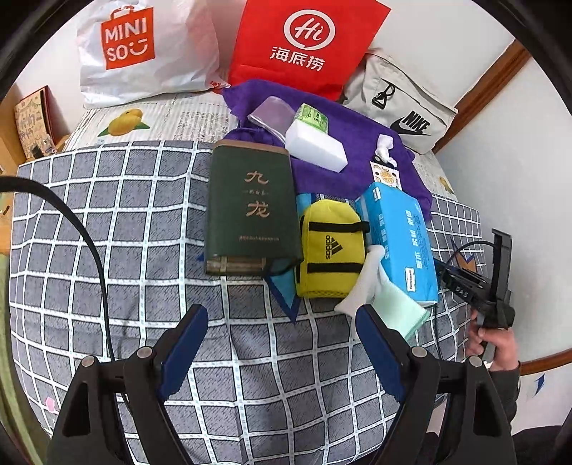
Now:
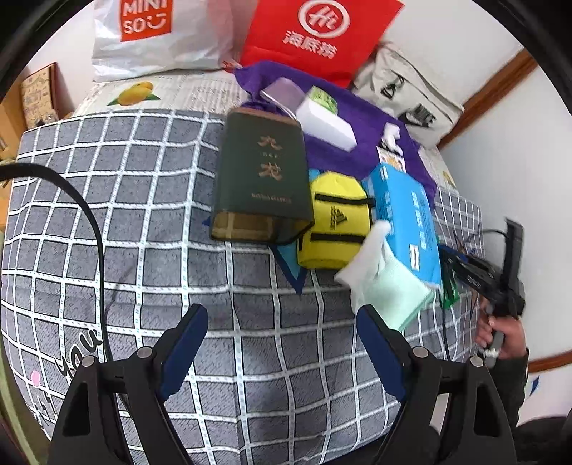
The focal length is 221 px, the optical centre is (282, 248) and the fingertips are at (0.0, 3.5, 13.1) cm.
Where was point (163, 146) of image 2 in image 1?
[154, 180]
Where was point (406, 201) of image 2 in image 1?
[400, 222]
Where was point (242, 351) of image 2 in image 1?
[241, 379]
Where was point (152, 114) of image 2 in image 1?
[141, 147]
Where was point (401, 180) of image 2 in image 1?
[395, 199]
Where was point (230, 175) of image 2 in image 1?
[219, 216]
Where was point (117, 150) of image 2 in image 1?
[110, 186]
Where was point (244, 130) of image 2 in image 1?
[231, 165]
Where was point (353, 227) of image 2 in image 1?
[348, 255]
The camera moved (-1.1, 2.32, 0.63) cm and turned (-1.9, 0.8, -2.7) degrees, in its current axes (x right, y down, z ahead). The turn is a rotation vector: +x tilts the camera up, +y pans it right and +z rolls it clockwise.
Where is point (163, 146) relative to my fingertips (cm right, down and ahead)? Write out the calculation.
Same point in image 1: (154, 180)
Lens distortion: too large to triangulate
Depth ≈ 19.9 cm
Right of the camera ≈ -13.2 cm
Down from the camera ≈ -11.3 cm
Offset = (right, down, depth) - fingertips = (-13.2, -11.3, 19.9) - (0.0, 3.5, 13.1) = (-13.2, -14.8, 6.8) cm
Is that point where the fingertips would close? no
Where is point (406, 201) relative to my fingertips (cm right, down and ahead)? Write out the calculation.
Same point in image 1: (400, 222)
Lens distortion: too large to triangulate
Depth ≈ 23.1 cm
Right of the camera ≈ 14.9 cm
Down from the camera ≈ -5.7 cm
Offset = (right, down, depth) - fingertips = (14.9, -5.7, 23.1) - (0.0, 3.5, 13.1) = (14.9, -9.2, 10.0) cm
Is that point where the fingertips would close? no
